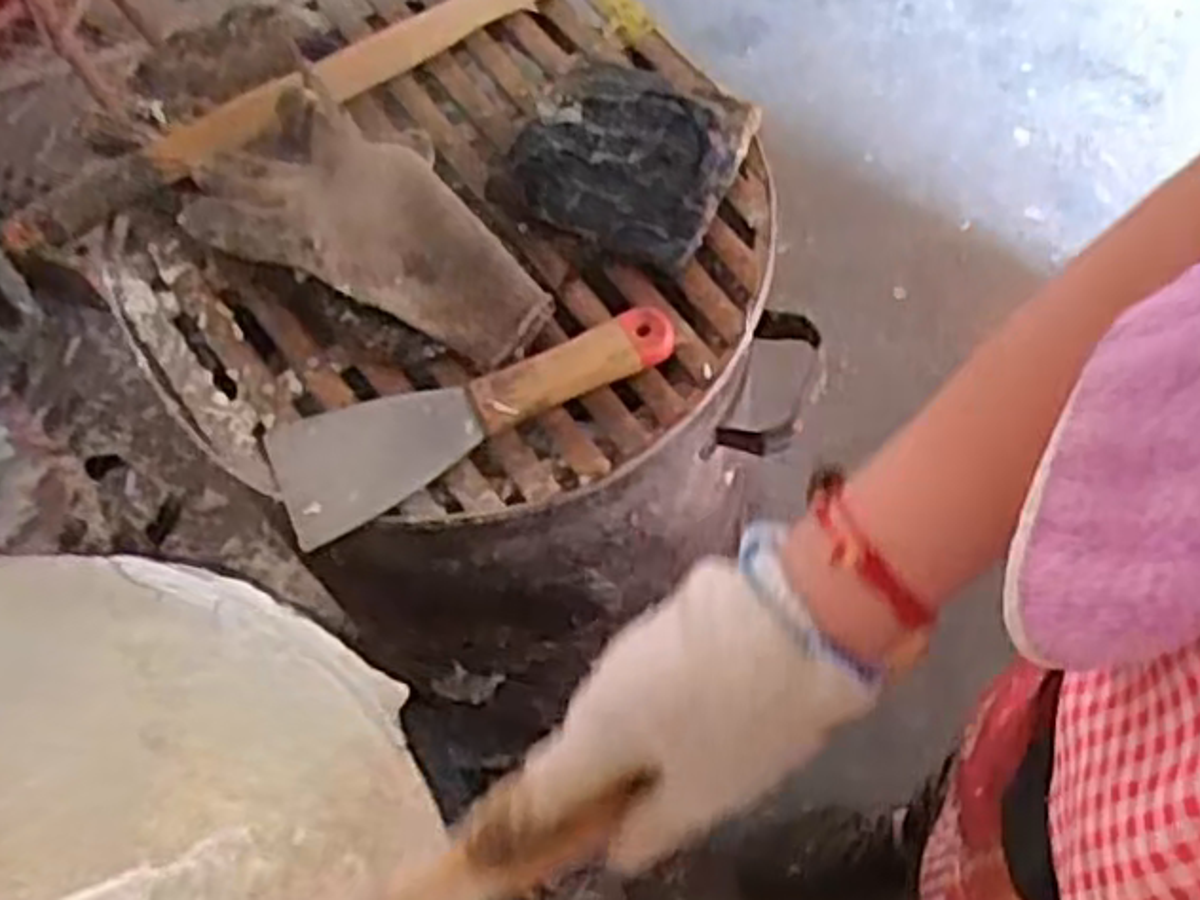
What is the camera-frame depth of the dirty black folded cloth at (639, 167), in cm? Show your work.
Edges: (523, 121), (722, 204)
Actual size across the line of sight: about 12.6 cm
Apparent size = sqrt((722 - 523)^2 + (204 - 121)^2) = 216 px
Focal length: about 1220 px
Distance from the camera = focal length * actual size / apparent size = 1220 * 12.6 / 216 = 71.2 cm
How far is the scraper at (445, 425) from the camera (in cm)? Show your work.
Edges: (277, 492), (674, 332)
Actual size across the line of sight: about 23.0 cm
Apparent size = sqrt((674 - 277)^2 + (492 - 332)^2) = 428 px
Distance from the camera = focal length * actual size / apparent size = 1220 * 23.0 / 428 = 65.6 cm
